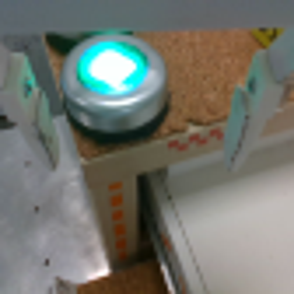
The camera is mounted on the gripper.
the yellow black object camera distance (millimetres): 289
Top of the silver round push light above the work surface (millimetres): 490
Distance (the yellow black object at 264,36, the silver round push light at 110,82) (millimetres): 139
